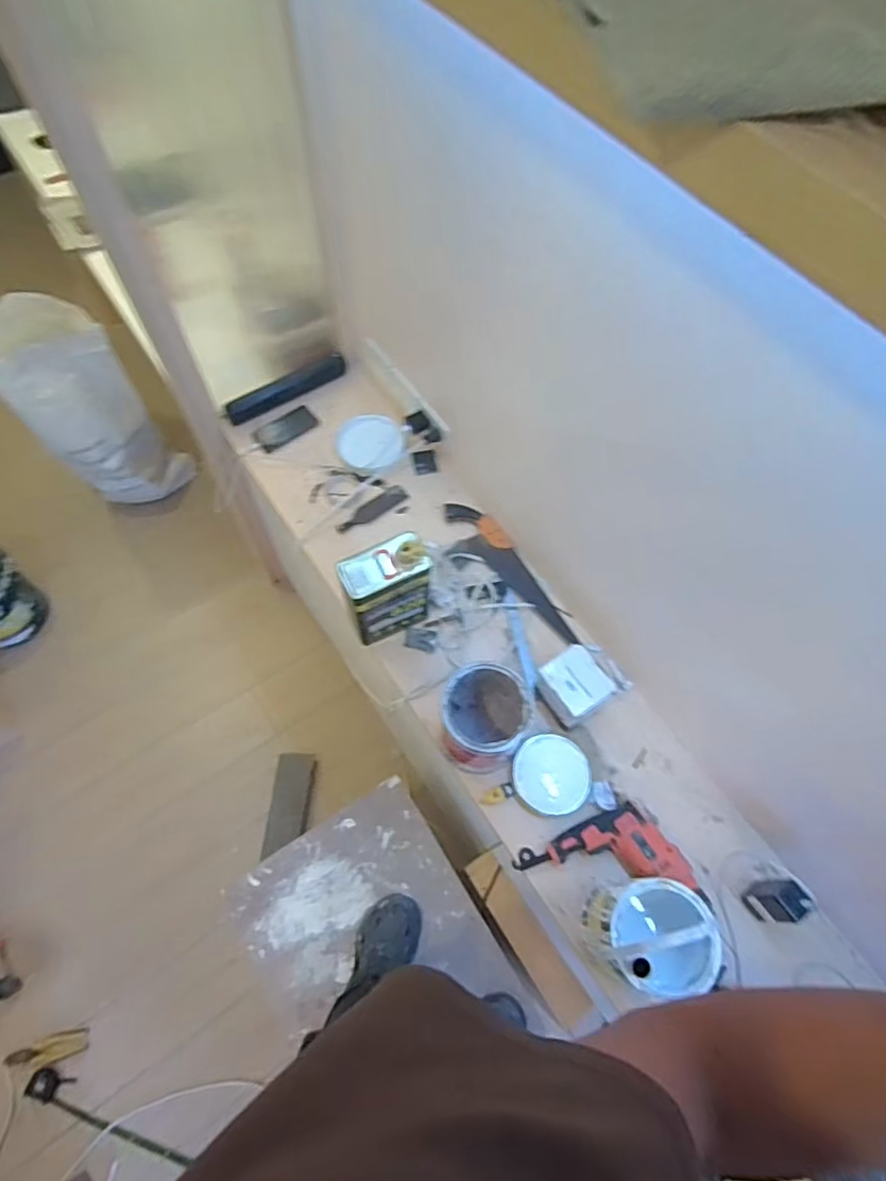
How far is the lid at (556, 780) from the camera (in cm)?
119.7
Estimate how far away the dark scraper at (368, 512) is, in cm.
149.4
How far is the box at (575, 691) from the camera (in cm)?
124.4
